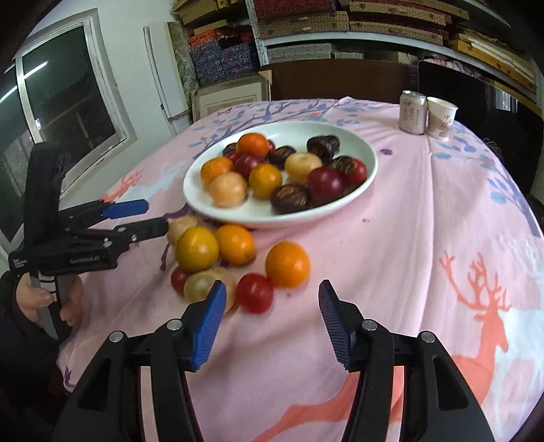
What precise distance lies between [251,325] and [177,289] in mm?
70

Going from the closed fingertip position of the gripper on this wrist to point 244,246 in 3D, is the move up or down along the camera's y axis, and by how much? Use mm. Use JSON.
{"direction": "up", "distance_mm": 24}

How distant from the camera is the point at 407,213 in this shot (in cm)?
19.6

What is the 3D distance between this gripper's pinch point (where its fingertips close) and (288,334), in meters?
0.041

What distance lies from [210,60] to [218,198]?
1.593 meters

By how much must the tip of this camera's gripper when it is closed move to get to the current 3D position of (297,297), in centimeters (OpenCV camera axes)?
(1.8, 1.6, 3.2)

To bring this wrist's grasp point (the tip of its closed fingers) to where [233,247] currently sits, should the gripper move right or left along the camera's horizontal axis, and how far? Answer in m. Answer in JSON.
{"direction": "left", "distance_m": 0.035}

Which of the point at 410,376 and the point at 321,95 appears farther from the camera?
the point at 321,95

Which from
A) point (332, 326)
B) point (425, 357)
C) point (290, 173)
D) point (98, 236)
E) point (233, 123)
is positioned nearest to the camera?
point (425, 357)

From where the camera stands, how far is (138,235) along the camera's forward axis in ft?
0.502

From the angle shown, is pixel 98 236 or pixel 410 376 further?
pixel 98 236

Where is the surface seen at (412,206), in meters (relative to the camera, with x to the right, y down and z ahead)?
(0.159, -0.029, 0.201)

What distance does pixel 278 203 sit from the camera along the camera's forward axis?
0.207m

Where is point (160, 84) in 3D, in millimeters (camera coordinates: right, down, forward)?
(-798, -1045, 1053)

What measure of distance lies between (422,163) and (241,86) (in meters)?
1.268

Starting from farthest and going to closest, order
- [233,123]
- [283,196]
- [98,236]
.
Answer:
1. [233,123]
2. [283,196]
3. [98,236]

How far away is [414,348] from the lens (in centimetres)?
6.2

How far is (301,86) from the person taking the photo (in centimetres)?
102.3

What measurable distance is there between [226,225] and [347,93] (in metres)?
1.180

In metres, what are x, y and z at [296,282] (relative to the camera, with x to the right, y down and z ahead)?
(0.017, 0.038, 0.155)

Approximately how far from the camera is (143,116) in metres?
1.060

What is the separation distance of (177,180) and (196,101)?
135.5 cm

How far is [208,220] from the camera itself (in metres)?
0.246

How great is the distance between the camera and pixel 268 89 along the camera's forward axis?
1.064 meters

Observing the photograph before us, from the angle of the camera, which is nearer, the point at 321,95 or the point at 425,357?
the point at 425,357

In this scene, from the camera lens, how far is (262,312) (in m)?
0.148
